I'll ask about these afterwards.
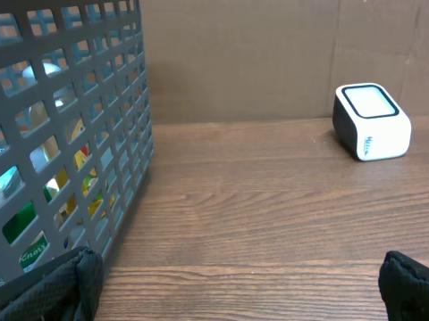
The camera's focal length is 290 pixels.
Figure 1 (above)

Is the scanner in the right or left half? right
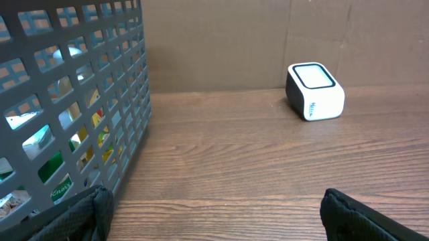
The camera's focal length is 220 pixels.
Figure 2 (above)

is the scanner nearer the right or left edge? right
